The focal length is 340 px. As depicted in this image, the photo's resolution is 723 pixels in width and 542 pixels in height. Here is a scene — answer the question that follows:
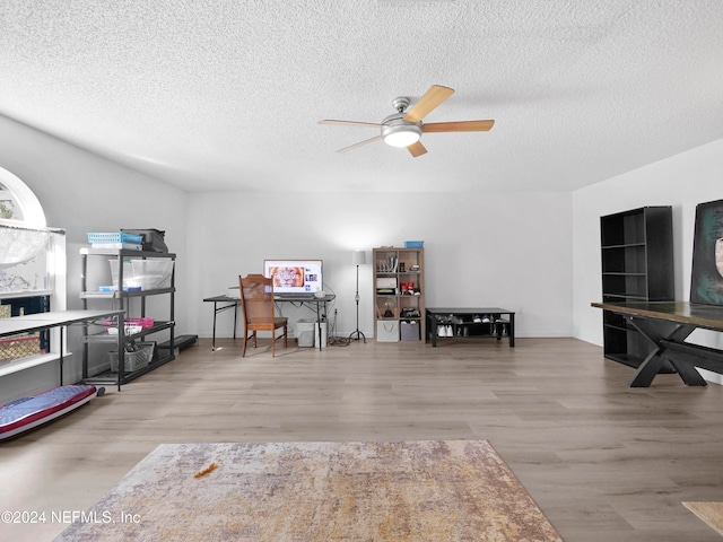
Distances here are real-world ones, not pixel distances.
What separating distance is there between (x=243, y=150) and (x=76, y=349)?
2583 millimetres

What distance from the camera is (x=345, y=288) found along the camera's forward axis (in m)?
5.54

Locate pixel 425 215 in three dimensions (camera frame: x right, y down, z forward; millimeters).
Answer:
(1032, -904, 5555)

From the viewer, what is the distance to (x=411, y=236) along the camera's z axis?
18.2 ft

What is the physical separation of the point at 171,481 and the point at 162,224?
14.8 feet

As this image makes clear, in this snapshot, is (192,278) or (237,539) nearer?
(237,539)

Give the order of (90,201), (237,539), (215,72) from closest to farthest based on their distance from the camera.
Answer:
(237,539) → (215,72) → (90,201)

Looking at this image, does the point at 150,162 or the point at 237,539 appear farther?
the point at 150,162

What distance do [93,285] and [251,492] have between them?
3632 millimetres

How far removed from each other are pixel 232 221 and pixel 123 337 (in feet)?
8.59

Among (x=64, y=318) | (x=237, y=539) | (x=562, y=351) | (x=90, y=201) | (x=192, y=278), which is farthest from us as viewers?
(x=192, y=278)

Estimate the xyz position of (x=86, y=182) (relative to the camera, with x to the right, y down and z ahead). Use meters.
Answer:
(-2.86, -0.92, 3.57)

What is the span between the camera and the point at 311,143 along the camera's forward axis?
3359mm

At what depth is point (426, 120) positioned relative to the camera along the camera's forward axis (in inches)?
112

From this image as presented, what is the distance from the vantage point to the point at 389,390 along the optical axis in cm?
316

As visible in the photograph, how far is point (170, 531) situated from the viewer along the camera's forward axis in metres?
0.92

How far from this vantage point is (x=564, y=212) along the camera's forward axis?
5504mm

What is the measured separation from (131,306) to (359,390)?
10.3 ft

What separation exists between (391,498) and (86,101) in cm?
319

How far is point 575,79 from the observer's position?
2246 millimetres

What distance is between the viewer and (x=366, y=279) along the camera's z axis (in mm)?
5543

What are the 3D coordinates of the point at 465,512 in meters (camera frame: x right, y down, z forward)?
(0.30, 0.69, 0.98)

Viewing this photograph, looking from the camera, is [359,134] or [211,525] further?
[359,134]
